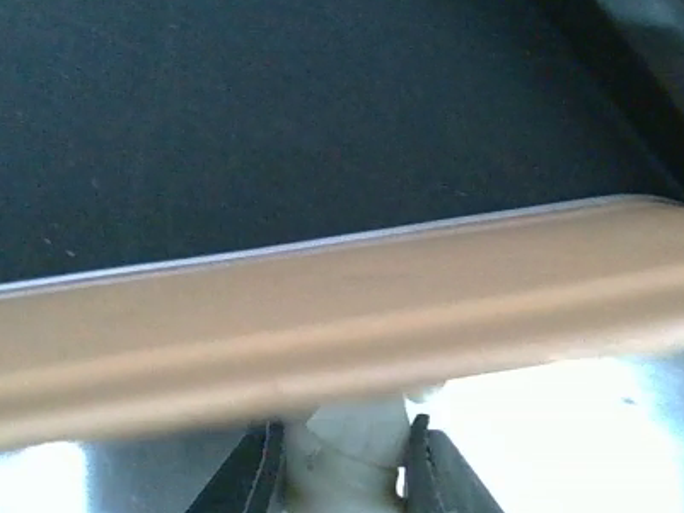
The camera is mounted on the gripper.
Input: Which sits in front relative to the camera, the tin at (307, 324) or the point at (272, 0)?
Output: Pretty sure it's the tin at (307, 324).
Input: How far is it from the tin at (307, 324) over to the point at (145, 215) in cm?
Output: About 5.0cm.
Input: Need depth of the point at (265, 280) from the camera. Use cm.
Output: Looks like 7.9cm.
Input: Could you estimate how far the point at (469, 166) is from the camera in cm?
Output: I'd estimate 10.3cm.
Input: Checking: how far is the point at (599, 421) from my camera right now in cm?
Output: Roughly 11.0cm from the viewpoint.
